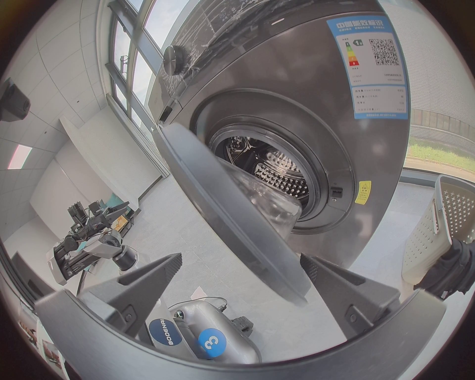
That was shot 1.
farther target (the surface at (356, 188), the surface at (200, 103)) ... The surface at (200, 103)
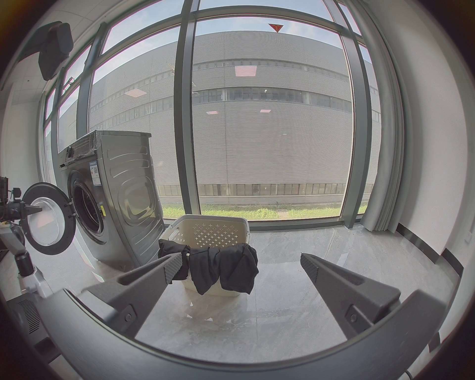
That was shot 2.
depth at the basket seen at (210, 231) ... 70 centimeters
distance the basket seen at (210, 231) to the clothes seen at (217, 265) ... 29 centimeters
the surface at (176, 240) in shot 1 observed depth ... 111 centimeters
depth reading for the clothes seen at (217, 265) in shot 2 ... 42 centimeters
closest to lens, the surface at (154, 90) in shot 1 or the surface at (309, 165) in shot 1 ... The surface at (309, 165) in shot 1
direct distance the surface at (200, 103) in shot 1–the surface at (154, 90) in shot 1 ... 18 centimeters
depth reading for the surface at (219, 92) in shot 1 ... 18 centimeters
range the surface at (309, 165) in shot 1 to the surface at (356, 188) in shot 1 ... 9 centimeters
